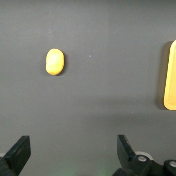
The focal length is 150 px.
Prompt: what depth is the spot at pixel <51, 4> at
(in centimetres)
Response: 52.8 cm

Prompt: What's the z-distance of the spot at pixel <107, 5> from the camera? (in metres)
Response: 0.529 m

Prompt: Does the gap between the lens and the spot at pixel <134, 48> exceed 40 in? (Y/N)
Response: N

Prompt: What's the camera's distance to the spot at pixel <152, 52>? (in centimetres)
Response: 55.8 cm

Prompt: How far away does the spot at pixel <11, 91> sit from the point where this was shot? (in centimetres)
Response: 59.1 cm

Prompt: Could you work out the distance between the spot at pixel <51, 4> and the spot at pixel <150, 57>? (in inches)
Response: 16.2 in

